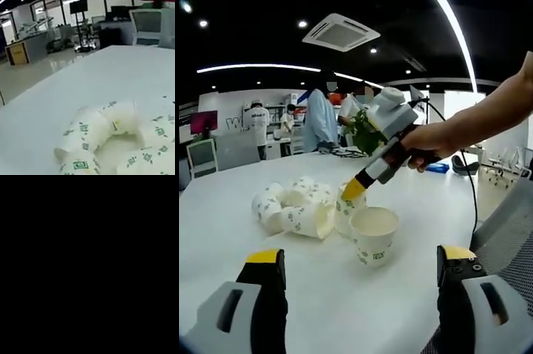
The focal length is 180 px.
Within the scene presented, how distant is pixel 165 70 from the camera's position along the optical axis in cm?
59.8

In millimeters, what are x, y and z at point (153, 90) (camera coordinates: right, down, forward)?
(177, 1, 461)

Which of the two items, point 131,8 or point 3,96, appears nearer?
point 3,96

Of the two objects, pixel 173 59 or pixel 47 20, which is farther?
pixel 47 20

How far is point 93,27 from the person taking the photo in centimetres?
496.7

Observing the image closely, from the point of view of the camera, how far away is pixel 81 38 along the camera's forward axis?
191.38 inches

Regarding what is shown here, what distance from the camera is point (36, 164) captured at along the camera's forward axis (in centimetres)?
28.7

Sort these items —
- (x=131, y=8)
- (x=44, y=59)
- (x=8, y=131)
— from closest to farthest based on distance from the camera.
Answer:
(x=8, y=131)
(x=131, y=8)
(x=44, y=59)

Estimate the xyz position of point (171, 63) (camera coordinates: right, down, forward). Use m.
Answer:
(0.331, -0.117, 0.663)

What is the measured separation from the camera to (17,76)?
390.0 centimetres

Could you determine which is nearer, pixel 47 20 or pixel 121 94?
pixel 121 94

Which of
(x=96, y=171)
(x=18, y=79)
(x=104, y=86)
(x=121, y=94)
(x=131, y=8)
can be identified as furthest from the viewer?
(x=131, y=8)

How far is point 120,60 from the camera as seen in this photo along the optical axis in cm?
75.8

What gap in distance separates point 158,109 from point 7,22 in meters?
6.554

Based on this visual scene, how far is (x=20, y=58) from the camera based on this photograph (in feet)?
15.899

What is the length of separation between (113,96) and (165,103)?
136 millimetres

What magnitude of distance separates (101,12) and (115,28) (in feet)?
5.075

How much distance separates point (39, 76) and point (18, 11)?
146.61 inches

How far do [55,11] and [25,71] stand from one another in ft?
8.202

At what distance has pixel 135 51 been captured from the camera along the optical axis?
0.889m

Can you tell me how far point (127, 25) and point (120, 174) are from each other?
4143mm

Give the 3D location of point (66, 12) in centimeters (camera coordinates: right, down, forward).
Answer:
(-68.2, -249.6, 536.8)

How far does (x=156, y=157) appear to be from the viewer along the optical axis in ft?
0.583
